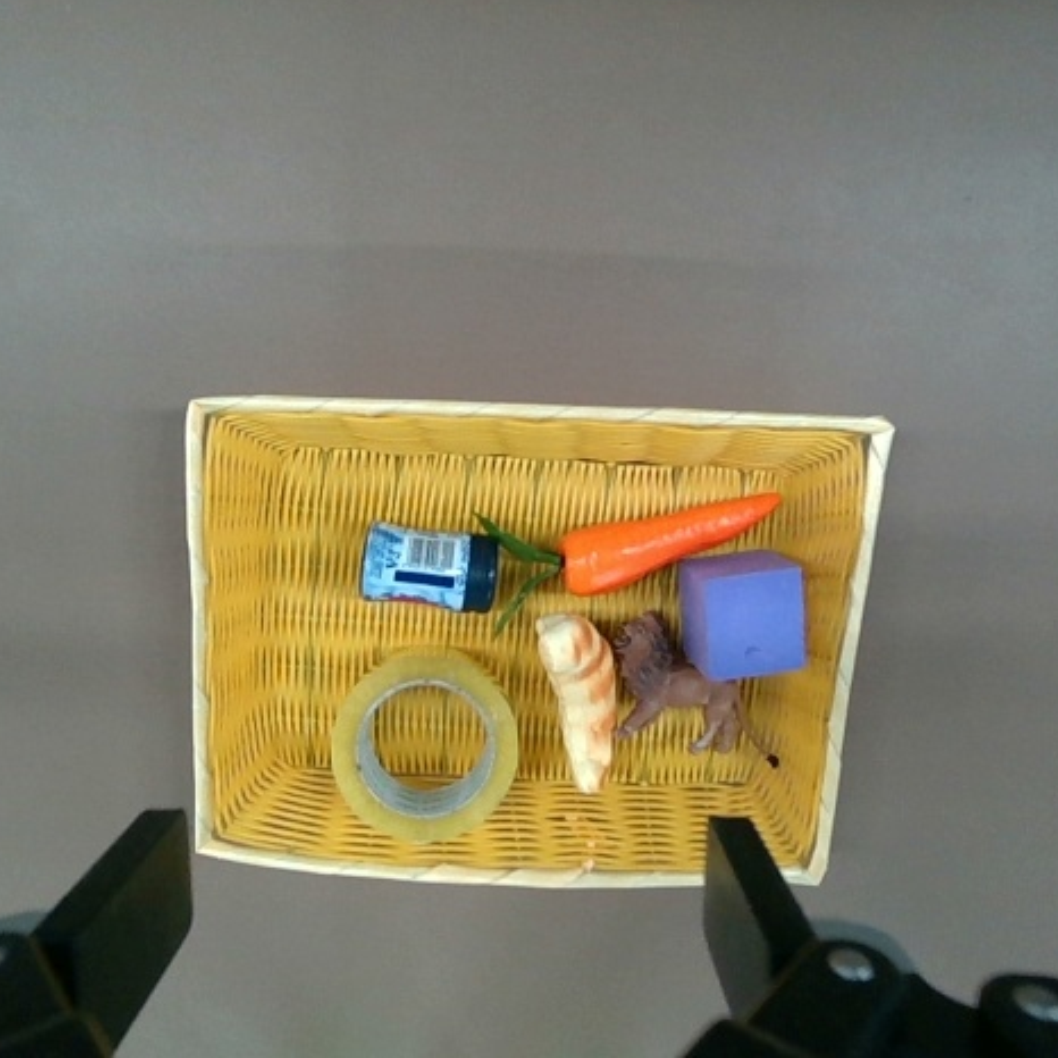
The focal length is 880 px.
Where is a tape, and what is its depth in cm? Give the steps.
Location: (384, 802)
Endpoints: (424, 652), (424, 841)
Size in the image = 841 − 652 = 189 px
True size ≈ 11.1 cm
Distance = focal length × true size / size in the image = 880 × 11.1 / 189 = 51.7 cm
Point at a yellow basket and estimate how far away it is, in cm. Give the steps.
Location: (289, 477)
Endpoints: (193, 633), (853, 657)
Size in the image = √((853 − 193)² + (657 − 633)²) = 660 px
True size ≈ 38.1 cm
Distance = focal length × true size / size in the image = 880 × 38.1 / 660 = 50.8 cm
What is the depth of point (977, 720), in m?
0.589
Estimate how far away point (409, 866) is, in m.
0.536
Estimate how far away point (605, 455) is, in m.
0.530
